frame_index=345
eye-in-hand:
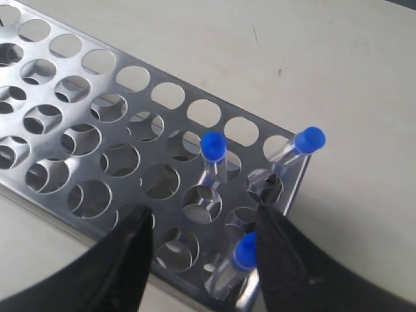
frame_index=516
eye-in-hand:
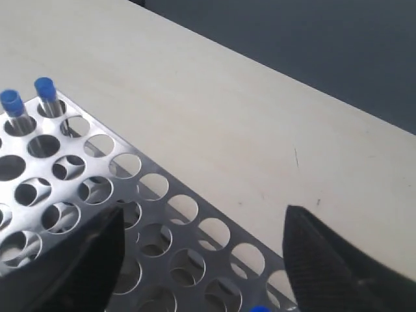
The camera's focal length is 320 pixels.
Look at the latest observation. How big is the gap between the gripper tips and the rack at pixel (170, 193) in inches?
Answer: 4.1 inches.
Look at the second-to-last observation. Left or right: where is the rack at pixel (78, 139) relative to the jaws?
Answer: Left.
